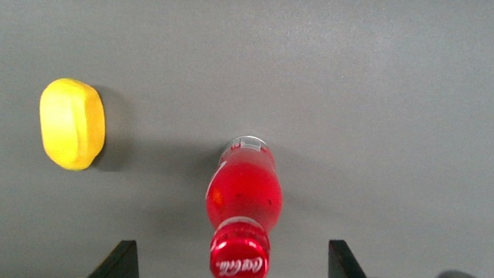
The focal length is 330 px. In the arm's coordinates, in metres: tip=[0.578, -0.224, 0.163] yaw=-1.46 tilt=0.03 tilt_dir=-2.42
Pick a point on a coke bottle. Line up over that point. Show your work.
Coke bottle: pixel (245, 200)
Spot straight below the gripper: (229, 246)
Error right in the picture ≈ 0.008 m
Error up in the picture ≈ 0.015 m
Picture right, in the arm's axes = (cos(yaw), sin(yaw)) = (cos(-1.46), sin(-1.46)) = (0.111, -0.994)
Picture up, in the arm's axes = (-sin(yaw), cos(yaw)) = (0.994, 0.111)
Move = error right × picture right + error up × picture up = 0.008 × (0.111, -0.994) + 0.015 × (0.994, 0.111) = (0.016, -0.006) m
New position = tip + move = (0.578, -0.224) + (0.016, -0.006) = (0.594, -0.230) m
Distance to move = √(0.016² + (-0.006)²) = 0.017 m
Lined up before the move (within 0.02 m)? 0.017 < 0.02, so yes
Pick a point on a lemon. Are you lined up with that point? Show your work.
Lemon: pixel (72, 125)
Spot straight below the gripper: (229, 246)
Error right in the picture ≈ -0.134 m
Error up in the picture ≈ 0.048 m
Picture right, in the arm's axes = (cos(yaw), sin(yaw)) = (cos(-1.46), sin(-1.46)) = (0.111, -0.994)
Picture up, in the arm's axes = (-sin(yaw), cos(yaw)) = (0.994, 0.111)
Move = error right × picture right + error up × picture up = -0.134 × (0.111, -0.994) + 0.048 × (0.994, 0.111) = (0.033, 0.139) m
New position = tip + move = (0.578, -0.224) + (0.033, 0.139) = (0.611, -0.085) m
Distance to move = √(0.033² + 0.139²) = 0.143 m
Lined up (within 0.02 m)? 0.143 ≥ 0.02, so no
